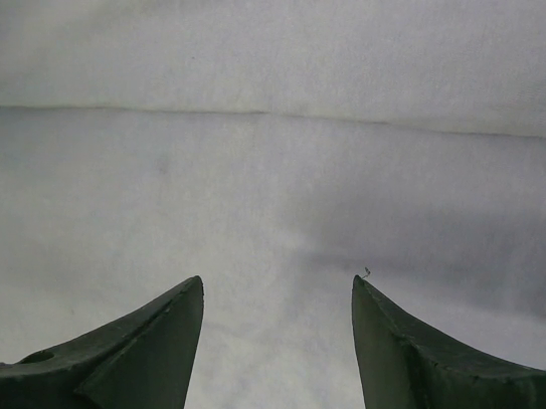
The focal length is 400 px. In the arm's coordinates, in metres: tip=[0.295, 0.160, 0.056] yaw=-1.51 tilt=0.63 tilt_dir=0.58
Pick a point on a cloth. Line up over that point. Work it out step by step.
Cloth: at (459, 65)
Going straight down, the gripper lands at: (310, 249)
Gap right in the image ≈ 0.056 m
Gap up in the image ≈ 0.079 m
Image right, in the arm's axes = (cos(yaw), sin(yaw)) = (cos(-1.51), sin(-1.51)) = (0.061, -0.998)
Image up, in the arm's axes = (-sin(yaw), cos(yaw)) = (0.998, 0.061)
Move = gap right × image right + gap up × image up = 0.056 × (0.061, -0.998) + 0.079 × (0.998, 0.061) = (0.082, -0.051) m
Target = tip + move = (0.295, 0.160) + (0.082, -0.051) = (0.377, 0.109) m
Distance to move = √(0.082² + (-0.051)²) = 0.097 m
Lined up already (within 0.02 m)? 0.097 ≥ 0.02, so no
